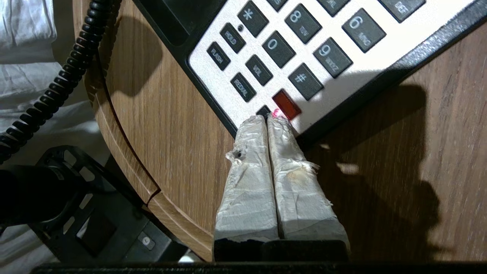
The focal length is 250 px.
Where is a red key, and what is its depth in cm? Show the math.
Location: (286, 104)
Edges: (277, 92), (296, 116)
Apparent size = √((296 − 277)² + (116 − 92)²) = 31 px
Actual size ≈ 1.5 cm
Depth = focal length × actual size / apparent size = 250 × 1.5 / 31 = 12.1 cm
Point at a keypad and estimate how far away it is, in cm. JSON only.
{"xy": [304, 49], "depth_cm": 11.1}
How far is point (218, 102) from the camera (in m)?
0.141
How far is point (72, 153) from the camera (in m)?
0.426
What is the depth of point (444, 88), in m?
0.124
